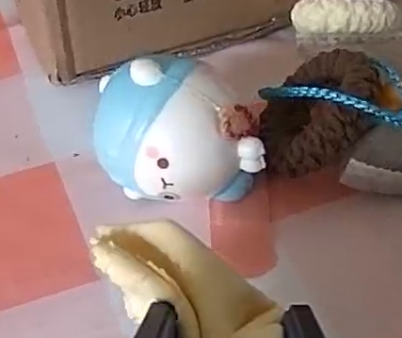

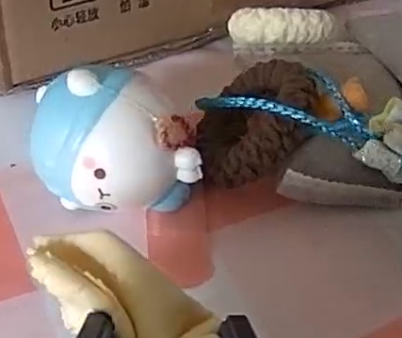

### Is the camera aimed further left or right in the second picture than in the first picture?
right

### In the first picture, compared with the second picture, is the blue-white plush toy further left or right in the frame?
right

